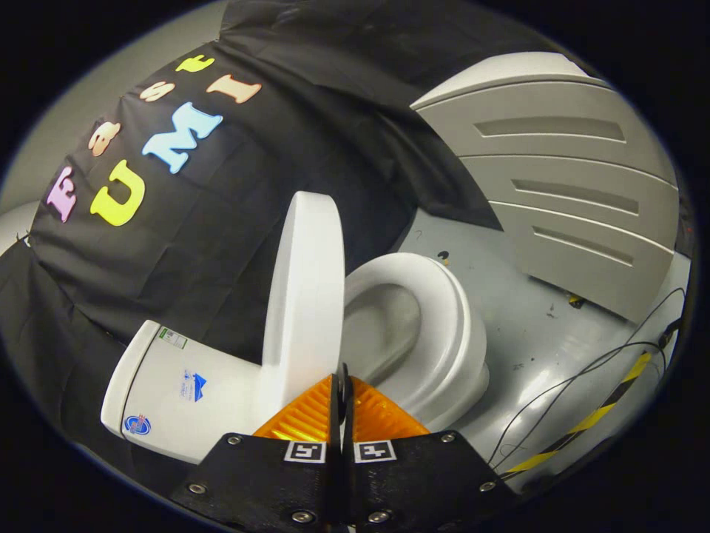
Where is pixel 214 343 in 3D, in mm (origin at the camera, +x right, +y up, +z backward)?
(-744, -465, -1040)

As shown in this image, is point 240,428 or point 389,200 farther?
point 389,200

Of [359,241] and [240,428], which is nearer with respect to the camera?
[240,428]

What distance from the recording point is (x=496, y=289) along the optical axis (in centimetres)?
69.2

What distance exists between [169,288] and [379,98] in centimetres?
132.0

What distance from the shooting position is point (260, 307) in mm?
1114

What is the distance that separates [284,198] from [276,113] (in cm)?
51.6

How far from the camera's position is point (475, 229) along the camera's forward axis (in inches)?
36.55

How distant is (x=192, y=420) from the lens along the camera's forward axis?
25.0 centimetres

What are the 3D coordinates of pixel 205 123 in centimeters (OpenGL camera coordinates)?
(-70.1, 79.2, -74.8)

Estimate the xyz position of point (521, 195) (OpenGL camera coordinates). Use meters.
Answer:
(0.276, 0.134, -0.304)

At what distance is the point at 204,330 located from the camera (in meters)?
1.005

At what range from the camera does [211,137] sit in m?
0.791

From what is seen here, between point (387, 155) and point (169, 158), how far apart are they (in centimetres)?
105.6

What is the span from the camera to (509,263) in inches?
28.01

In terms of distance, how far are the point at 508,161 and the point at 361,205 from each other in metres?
0.948

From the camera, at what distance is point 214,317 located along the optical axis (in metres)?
1.019

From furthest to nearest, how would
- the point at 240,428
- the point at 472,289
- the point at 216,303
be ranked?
1. the point at 216,303
2. the point at 472,289
3. the point at 240,428

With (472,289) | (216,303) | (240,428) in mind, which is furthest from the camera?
(216,303)

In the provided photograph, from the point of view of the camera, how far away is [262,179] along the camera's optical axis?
3.155 ft

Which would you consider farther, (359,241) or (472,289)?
(359,241)

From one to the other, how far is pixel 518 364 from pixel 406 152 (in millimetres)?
1016

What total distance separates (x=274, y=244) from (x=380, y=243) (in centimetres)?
54.1
